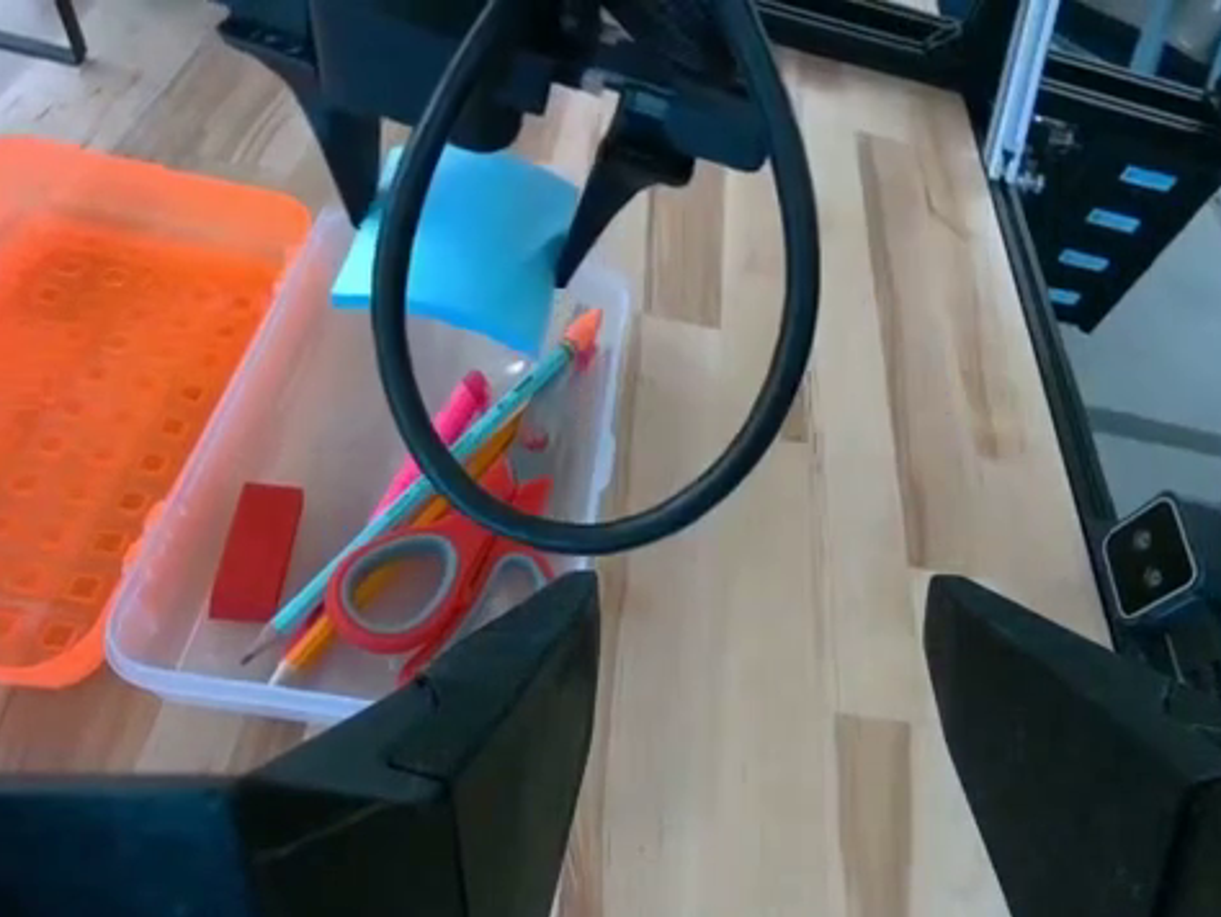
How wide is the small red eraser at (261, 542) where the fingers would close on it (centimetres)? 2.2
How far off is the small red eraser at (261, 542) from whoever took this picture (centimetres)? 28.7
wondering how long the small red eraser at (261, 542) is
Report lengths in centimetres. 4.9
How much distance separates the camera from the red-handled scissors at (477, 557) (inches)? 11.6
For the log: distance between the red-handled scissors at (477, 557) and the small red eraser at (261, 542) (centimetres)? 7.4
